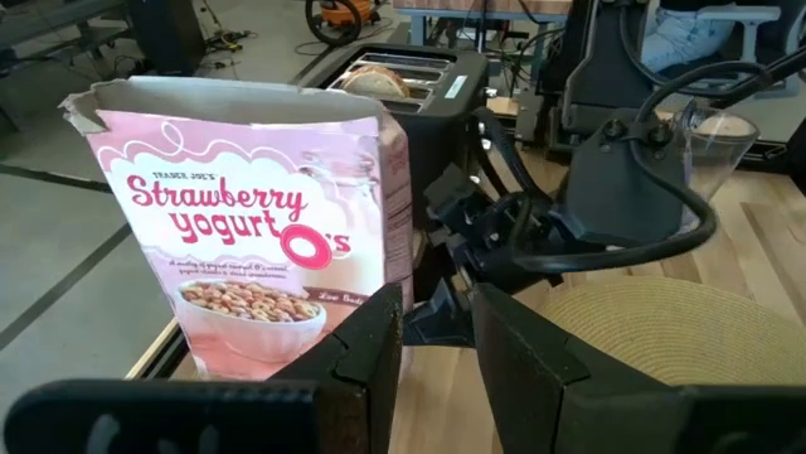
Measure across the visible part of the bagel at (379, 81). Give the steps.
Physical size ≈ 8.6 cm
Opposite edges: (341, 81), (403, 81)
Size in the image = 403 − 341 = 62 px
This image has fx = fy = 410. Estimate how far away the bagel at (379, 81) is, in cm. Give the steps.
Distance = focal length × physical size / size in the image = 410 × 8.6 / 62 = 56.9 cm
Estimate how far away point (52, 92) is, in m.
3.06
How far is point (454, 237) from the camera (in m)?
0.31
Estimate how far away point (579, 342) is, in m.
0.07
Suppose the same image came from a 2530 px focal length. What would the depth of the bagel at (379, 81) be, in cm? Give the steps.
Distance = focal length × physical size / size in the image = 2530 × 8.6 / 62 = 350.9 cm
